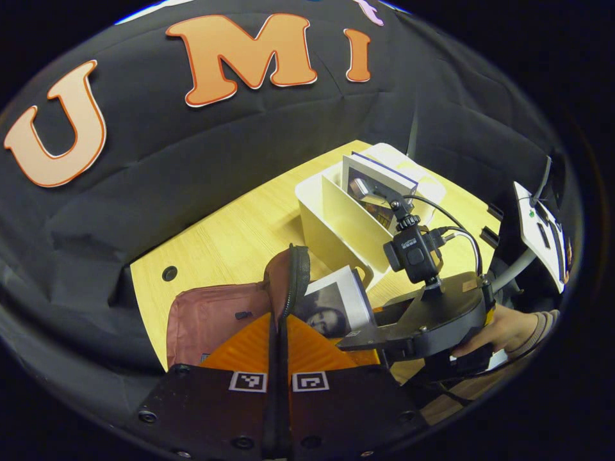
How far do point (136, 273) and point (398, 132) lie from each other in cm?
149.7

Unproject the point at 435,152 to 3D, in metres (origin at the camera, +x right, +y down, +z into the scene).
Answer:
(0.851, -0.558, 1.052)

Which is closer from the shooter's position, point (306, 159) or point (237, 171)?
point (237, 171)

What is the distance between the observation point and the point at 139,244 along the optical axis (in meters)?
0.472

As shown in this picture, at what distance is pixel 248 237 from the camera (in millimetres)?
561

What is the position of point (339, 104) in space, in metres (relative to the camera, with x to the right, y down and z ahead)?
(0.137, -0.507, 0.604)

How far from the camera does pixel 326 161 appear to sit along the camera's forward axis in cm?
79.0

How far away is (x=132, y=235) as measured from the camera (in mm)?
430

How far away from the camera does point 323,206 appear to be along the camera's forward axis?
1.690 ft

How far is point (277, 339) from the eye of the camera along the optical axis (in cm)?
10.5

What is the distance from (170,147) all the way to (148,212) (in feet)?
0.712

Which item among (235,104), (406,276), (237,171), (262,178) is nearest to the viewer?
(235,104)

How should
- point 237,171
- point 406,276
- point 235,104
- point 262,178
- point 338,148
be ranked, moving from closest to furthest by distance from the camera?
1. point 235,104
2. point 406,276
3. point 237,171
4. point 262,178
5. point 338,148

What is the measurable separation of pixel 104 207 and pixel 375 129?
1.142 metres

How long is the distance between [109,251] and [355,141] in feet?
3.621

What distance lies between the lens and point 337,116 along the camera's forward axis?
2.128 feet

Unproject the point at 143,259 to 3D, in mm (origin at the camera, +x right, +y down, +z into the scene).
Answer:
(-527, 107, 504)

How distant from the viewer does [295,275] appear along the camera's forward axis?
0.158m

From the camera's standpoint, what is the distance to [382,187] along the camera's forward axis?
1.210 feet

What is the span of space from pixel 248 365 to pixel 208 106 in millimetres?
504

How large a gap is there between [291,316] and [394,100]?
1.156m

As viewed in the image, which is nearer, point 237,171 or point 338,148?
point 237,171
